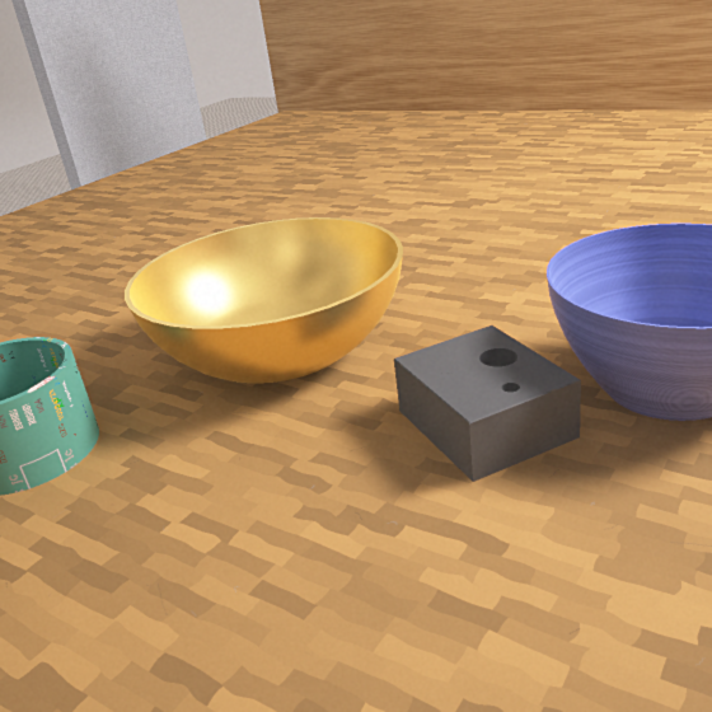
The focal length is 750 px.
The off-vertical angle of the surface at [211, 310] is 43 deg.
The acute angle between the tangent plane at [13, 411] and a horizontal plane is 90 deg.
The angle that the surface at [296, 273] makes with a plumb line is 36 deg.
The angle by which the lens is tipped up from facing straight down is 62 deg.
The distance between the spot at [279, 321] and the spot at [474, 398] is 4 inches.
